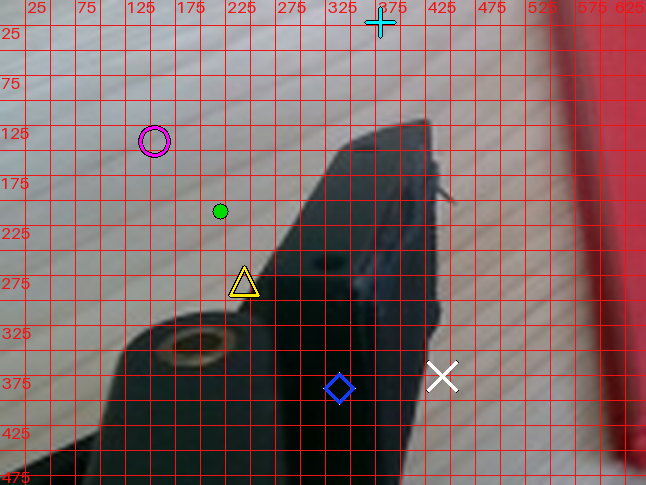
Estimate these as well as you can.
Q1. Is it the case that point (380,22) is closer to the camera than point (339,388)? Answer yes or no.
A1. no

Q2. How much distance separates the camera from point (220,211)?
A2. 14.6 cm

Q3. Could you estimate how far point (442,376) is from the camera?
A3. 15.1 cm

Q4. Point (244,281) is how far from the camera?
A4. 14.6 cm

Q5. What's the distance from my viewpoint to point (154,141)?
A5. 14.5 cm

